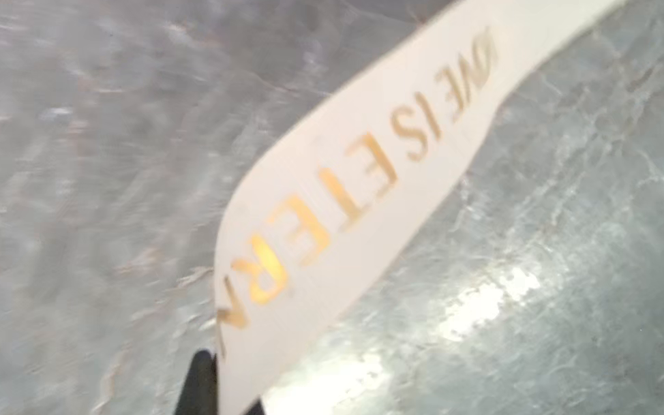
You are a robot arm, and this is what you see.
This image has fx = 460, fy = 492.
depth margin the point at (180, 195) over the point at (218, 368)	8.5 centimeters.
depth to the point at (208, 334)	18.8 centimeters.
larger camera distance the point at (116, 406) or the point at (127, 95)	The point at (116, 406).
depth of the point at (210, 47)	16.0 centimeters.
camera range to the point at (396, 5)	15.6 centimeters.
